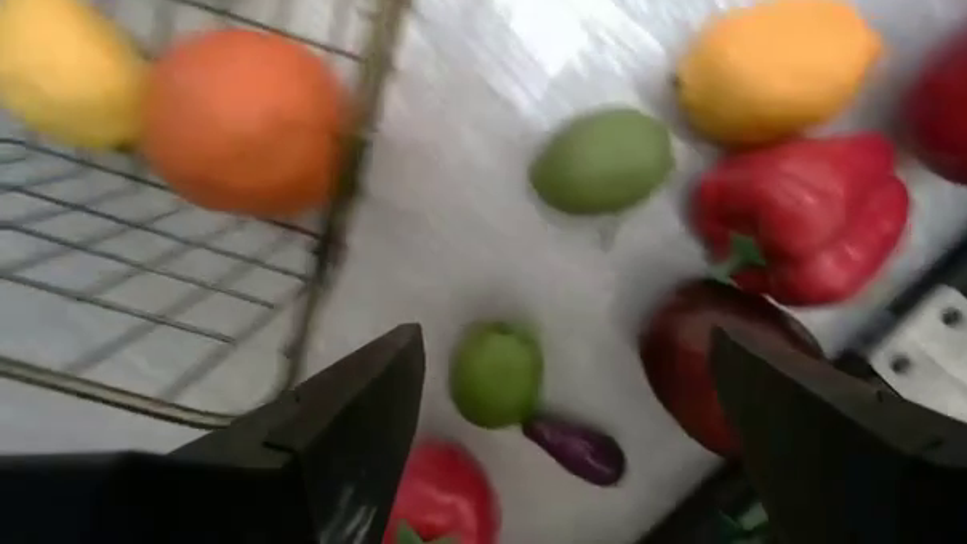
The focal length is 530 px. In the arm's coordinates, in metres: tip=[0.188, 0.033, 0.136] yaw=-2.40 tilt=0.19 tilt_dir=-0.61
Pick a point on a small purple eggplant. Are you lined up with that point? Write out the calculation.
Small purple eggplant: at (572, 447)
Spot straight below the gripper: (554, 247)
Gap right in the picture ≈ 0.010 m
Gap up in the picture ≈ -0.093 m
Picture right, in the arm's axes = (cos(yaw), sin(yaw)) = (cos(-2.40), sin(-2.40)) = (-0.737, -0.675)
Picture up, in the arm's axes = (-sin(yaw), cos(yaw)) = (0.675, -0.737)
Move = gap right × picture right + gap up × picture up = 0.010 × (-0.737, -0.675) + (-0.093) × (0.675, -0.737) = (-0.070, 0.062) m
Goal = tip + move = (0.188, 0.033) + (-0.070, 0.062) = (0.118, 0.095) m
Length of the move = √((-0.070)² + 0.062²) = 0.094 m
Lined up (within 0.02 m)? 0.094 ≥ 0.02, so no
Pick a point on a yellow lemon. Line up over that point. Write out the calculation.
Yellow lemon: at (775, 66)
Spot straight below the gripper: (554, 247)
Gap right in the picture ≈ 0.080 m
Gap up in the picture ≈ 0.075 m
Picture right, in the arm's axes = (cos(yaw), sin(yaw)) = (cos(-2.40), sin(-2.40)) = (-0.737, -0.675)
Picture up, in the arm's axes = (-sin(yaw), cos(yaw)) = (0.675, -0.737)
Move = gap right × picture right + gap up × picture up = 0.080 × (-0.737, -0.675) + 0.075 × (0.675, -0.737) = (-0.008, -0.109) m
Goal = tip + move = (0.188, 0.033) + (-0.008, -0.109) = (0.180, -0.076) m
Length of the move = √((-0.008)² + (-0.109)²) = 0.109 m
Lined up already (within 0.02 m)? 0.109 ≥ 0.02, so no
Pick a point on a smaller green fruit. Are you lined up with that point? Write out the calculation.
Smaller green fruit: at (495, 375)
Spot straight below the gripper: (554, 247)
Gap right in the picture ≈ -0.025 m
Gap up in the picture ≈ -0.049 m
Picture right, in the arm's axes = (cos(yaw), sin(yaw)) = (cos(-2.40), sin(-2.40)) = (-0.737, -0.675)
Picture up, in the arm's axes = (-sin(yaw), cos(yaw)) = (0.675, -0.737)
Move = gap right × picture right + gap up × picture up = -0.025 × (-0.737, -0.675) + (-0.049) × (0.675, -0.737) = (-0.015, 0.053) m
Goal = tip + move = (0.188, 0.033) + (-0.015, 0.053) = (0.173, 0.086) m
Length of the move = √((-0.015)² + 0.053²) = 0.055 m
Lined up (within 0.02 m)? 0.055 ≥ 0.02, so no
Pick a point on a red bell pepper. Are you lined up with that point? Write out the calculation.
Red bell pepper: at (801, 208)
Spot straight below the gripper: (554, 247)
Gap right in the picture ≈ 0.088 m
Gap up in the picture ≈ 0.024 m
Picture right, in the arm's axes = (cos(yaw), sin(yaw)) = (cos(-2.40), sin(-2.40)) = (-0.737, -0.675)
Picture up, in the arm's axes = (-sin(yaw), cos(yaw)) = (0.675, -0.737)
Move = gap right × picture right + gap up × picture up = 0.088 × (-0.737, -0.675) + 0.024 × (0.675, -0.737) = (-0.049, -0.077) m
Goal = tip + move = (0.188, 0.033) + (-0.049, -0.077) = (0.139, -0.044) m
Length of the move = √((-0.049)² + (-0.077)²) = 0.091 m
Lined up (within 0.02 m)? 0.091 ≥ 0.02, so no
